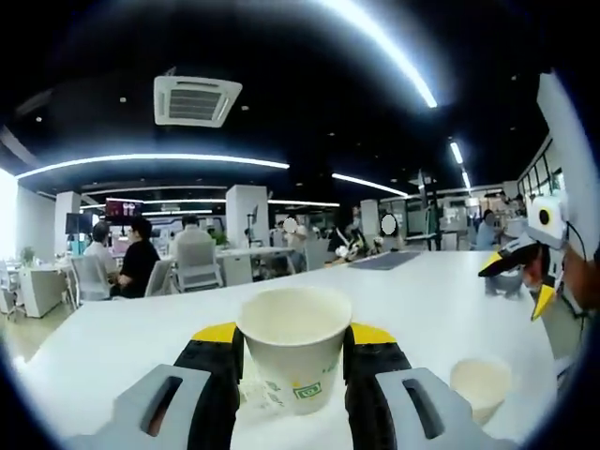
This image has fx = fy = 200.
(1) how far the point at <293, 202> from the point at <155, 146>
In feet, please.
Solution: 13 feet.
(2) Using depth, how far is the point at <321, 219> from the point at <196, 276> in feet?
Solution: 14 feet.
(3) Estimate the true distance between the point at <334, 160> and the point at <400, 306>. In feet, please.
Solution: 13 feet.
(4) is the point at <155, 146> behind the point at <229, 103> depth-wise
Reply YES or NO.
Solution: YES.
